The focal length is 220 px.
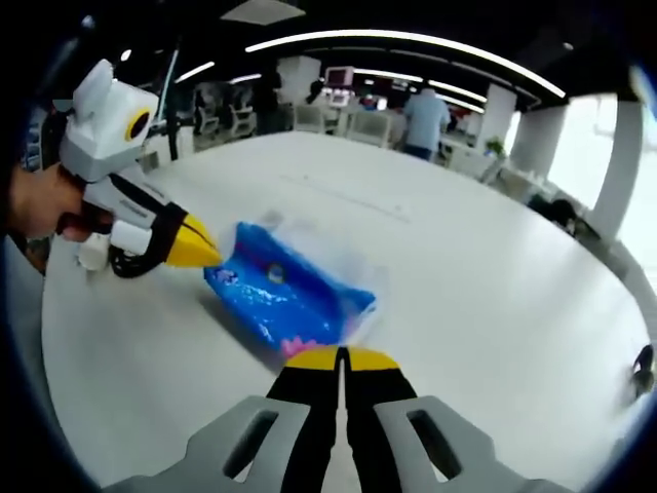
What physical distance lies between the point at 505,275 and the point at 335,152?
0.60 m

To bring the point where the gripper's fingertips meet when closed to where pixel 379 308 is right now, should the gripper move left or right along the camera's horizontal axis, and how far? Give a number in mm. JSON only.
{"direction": "right", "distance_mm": 28}

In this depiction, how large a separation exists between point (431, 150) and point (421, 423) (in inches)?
104.50

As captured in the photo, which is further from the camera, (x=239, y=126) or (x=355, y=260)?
(x=239, y=126)

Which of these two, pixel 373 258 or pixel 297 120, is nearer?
pixel 373 258

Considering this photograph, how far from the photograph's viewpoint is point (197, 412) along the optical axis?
9.7 cm

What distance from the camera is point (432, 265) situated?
0.854 feet

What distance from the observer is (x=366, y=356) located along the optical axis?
90 mm

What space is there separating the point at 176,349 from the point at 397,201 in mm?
409

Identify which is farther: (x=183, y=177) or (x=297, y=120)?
(x=297, y=120)

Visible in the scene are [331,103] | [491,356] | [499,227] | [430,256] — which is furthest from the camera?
[331,103]

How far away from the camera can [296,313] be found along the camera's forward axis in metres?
0.15

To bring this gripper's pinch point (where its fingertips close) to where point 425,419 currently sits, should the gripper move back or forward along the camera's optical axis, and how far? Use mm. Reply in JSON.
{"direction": "back", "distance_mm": 81}

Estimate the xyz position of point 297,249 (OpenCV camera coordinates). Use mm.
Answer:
(-48, -1, 254)

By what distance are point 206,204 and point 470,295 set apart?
41.5 cm

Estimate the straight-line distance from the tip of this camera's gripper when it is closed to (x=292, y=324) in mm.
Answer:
46

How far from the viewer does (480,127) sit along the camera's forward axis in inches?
148.22

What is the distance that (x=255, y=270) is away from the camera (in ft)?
0.56

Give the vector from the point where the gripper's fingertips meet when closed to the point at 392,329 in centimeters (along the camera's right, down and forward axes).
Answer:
(3.8, 1.5, 5.4)

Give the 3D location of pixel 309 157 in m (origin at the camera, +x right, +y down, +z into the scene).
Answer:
(-0.081, -0.266, 0.582)

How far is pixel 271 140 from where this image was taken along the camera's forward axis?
770 mm

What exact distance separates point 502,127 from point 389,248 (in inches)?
225.09

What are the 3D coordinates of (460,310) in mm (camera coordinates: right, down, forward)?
(134, 66, 204)

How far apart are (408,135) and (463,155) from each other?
844mm

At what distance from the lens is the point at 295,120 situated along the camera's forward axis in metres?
2.56

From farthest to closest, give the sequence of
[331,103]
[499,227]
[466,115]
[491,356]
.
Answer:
1. [466,115]
2. [331,103]
3. [499,227]
4. [491,356]

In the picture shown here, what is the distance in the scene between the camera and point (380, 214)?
0.35m
